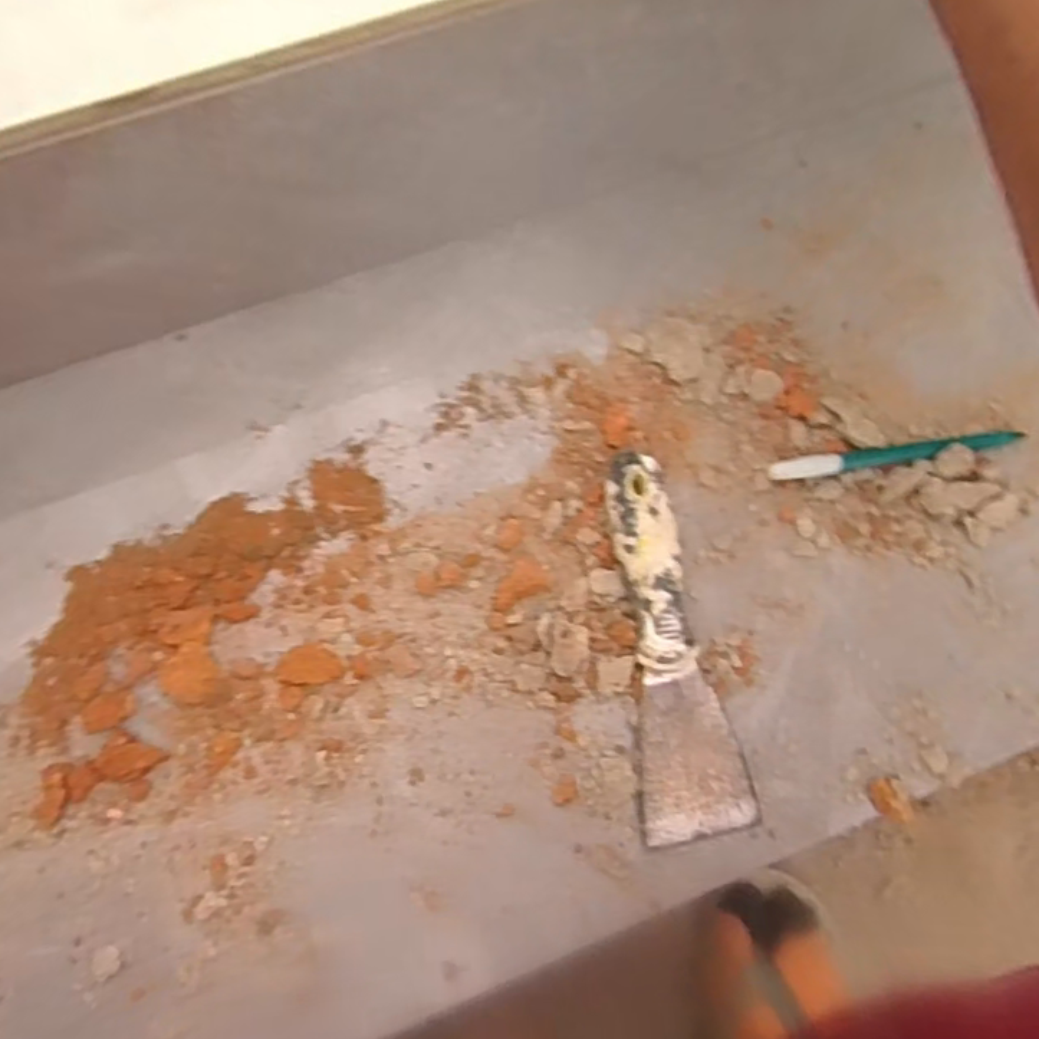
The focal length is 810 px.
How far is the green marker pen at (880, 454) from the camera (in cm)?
42.8
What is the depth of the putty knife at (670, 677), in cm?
40.1
